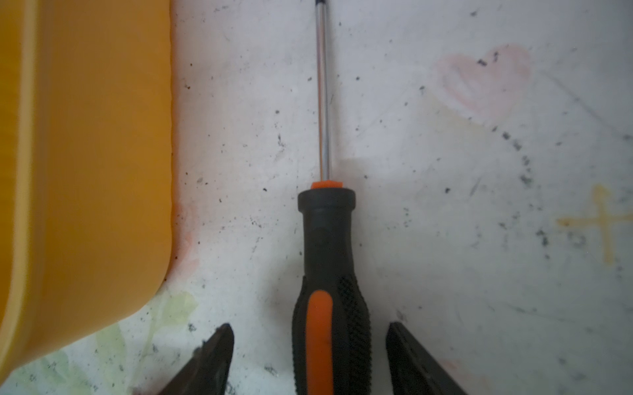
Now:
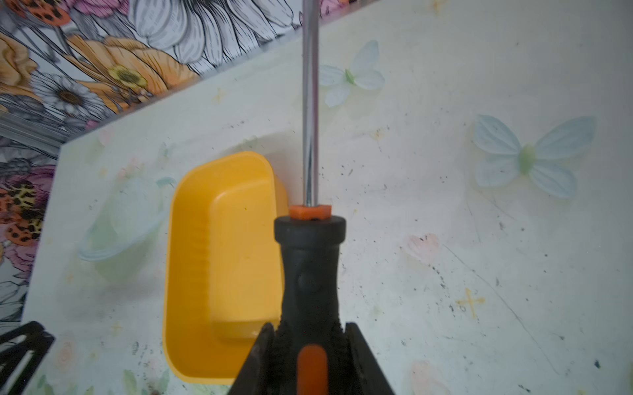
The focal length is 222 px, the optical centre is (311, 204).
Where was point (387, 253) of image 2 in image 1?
[386, 106]
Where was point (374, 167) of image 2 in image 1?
out of view
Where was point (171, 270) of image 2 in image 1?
out of view
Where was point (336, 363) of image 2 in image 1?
on the gripper
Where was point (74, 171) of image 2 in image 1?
out of view
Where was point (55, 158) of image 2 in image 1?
out of view
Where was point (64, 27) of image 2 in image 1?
out of view
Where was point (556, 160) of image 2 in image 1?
out of view
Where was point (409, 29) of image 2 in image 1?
out of view
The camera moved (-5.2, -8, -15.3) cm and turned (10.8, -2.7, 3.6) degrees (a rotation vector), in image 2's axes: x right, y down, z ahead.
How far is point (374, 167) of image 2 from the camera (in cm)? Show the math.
In image 1: out of view, so can't triangulate
Depth by eye ~ 28.7 cm
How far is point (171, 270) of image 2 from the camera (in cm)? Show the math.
In image 1: out of view, so can't triangulate
Depth by eye ~ 28.6 cm
